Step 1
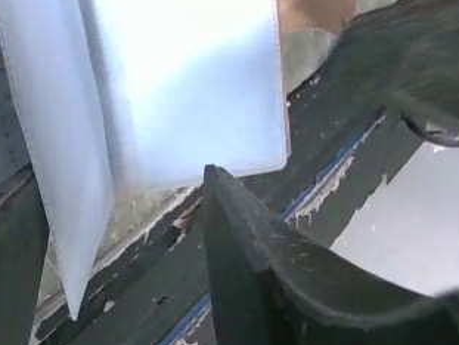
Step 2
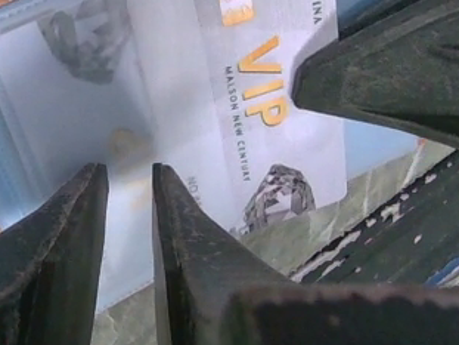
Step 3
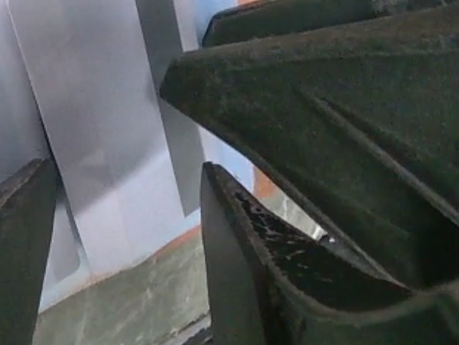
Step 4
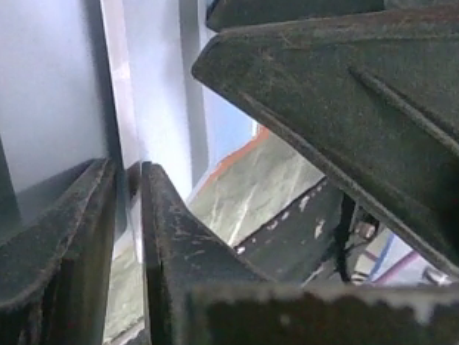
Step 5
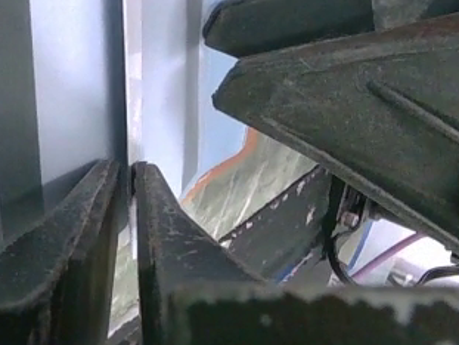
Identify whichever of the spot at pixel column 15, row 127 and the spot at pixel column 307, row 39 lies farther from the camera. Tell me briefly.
Probably the spot at pixel column 307, row 39.

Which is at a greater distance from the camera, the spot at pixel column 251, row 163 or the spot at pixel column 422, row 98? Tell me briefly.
It would be the spot at pixel column 251, row 163.

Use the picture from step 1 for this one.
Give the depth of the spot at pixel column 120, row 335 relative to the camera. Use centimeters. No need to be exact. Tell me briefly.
About 24 cm.

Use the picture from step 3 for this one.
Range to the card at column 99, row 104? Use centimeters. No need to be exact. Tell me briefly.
Around 15 cm.

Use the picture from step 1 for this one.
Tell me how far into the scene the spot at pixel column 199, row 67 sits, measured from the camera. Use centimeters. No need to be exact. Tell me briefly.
The depth is 18 cm.

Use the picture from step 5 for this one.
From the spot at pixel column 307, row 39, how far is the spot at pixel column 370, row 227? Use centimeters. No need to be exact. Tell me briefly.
It comes to 35 cm.

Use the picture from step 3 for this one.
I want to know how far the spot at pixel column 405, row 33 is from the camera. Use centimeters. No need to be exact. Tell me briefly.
Roughly 11 cm from the viewpoint.

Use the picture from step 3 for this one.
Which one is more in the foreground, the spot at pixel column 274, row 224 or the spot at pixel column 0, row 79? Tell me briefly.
Closer: the spot at pixel column 274, row 224

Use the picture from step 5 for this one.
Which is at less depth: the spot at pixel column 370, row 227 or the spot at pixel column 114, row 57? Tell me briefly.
The spot at pixel column 114, row 57 sits closer.

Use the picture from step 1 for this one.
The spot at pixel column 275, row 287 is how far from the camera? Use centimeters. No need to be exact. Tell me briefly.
8 cm from the camera.

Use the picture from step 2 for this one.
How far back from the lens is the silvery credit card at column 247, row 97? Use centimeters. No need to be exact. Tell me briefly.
16 cm.

